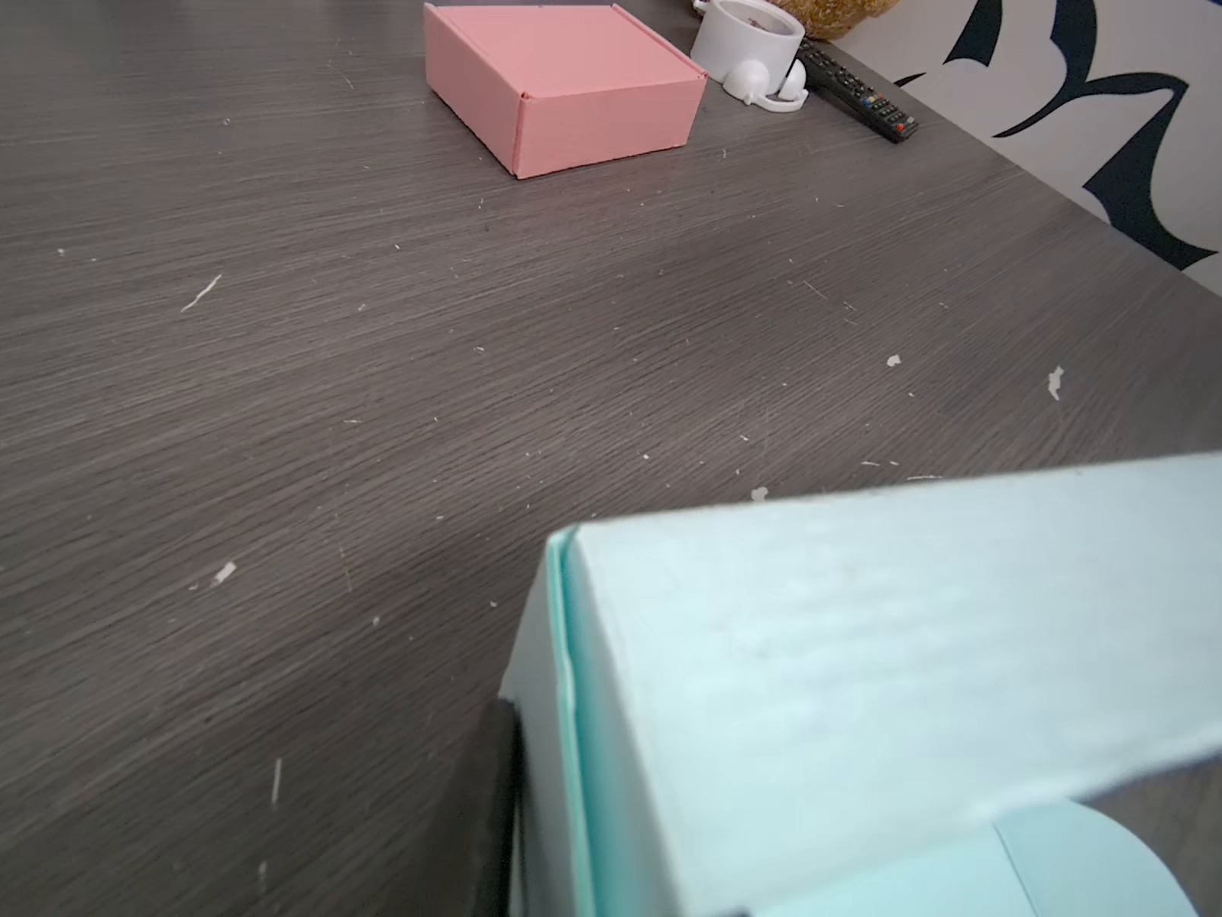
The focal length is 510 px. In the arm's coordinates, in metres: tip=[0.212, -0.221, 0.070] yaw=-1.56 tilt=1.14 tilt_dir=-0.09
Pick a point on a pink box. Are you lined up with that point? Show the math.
Pink box: at (569, 87)
Going straight down, the gripper lands at: (550, 731)
Error right in the picture ≈ 0.011 m
Error up in the picture ≈ 0.300 m
Picture right, in the arm's axes = (cos(yaw), sin(yaw)) = (cos(-1.56), sin(-1.56)) = (0.011, -1.000)
Picture up, in the arm's axes = (-sin(yaw), cos(yaw)) = (1.000, 0.011)
Move = error right × picture right + error up × picture up = 0.011 × (0.011, -1.000) + 0.300 × (1.000, 0.011) = (0.300, -0.008) m
Goal = tip + move = (0.212, -0.221) + (0.300, -0.008) = (0.512, -0.229) m
Length of the move = √(0.300² + (-0.008)²) = 0.300 m
Lined up (within 0.02 m)? 0.300 ≥ 0.02, so no
